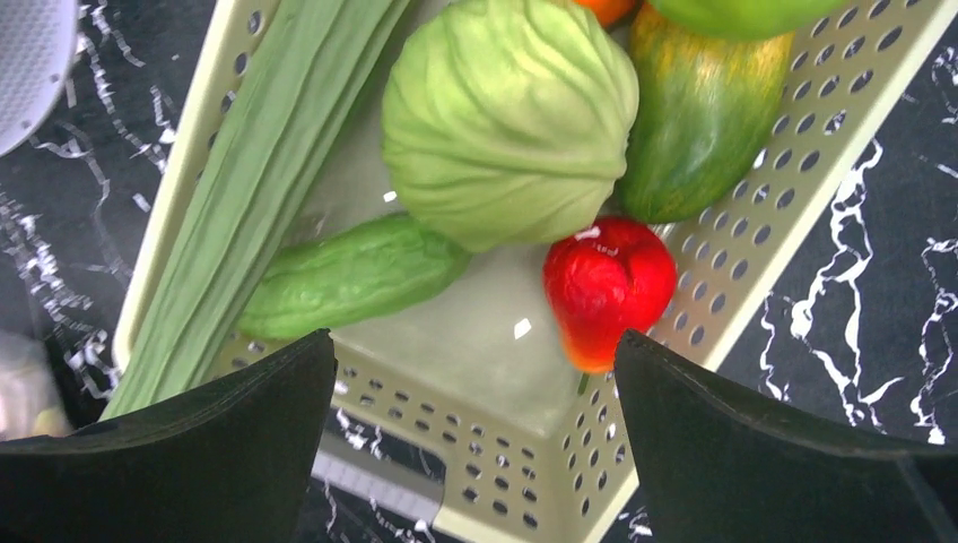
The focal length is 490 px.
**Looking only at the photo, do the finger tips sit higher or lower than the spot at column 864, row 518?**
higher

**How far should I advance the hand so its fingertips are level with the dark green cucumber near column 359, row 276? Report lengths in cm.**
about 6.0 cm

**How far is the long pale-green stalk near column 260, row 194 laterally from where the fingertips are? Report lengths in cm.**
left 7.4 cm

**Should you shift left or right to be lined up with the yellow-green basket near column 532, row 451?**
right

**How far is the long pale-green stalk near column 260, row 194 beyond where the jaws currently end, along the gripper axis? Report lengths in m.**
about 0.051 m

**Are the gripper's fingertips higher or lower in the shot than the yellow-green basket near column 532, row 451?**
higher

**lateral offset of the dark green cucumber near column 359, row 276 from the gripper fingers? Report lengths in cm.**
left 5.1 cm

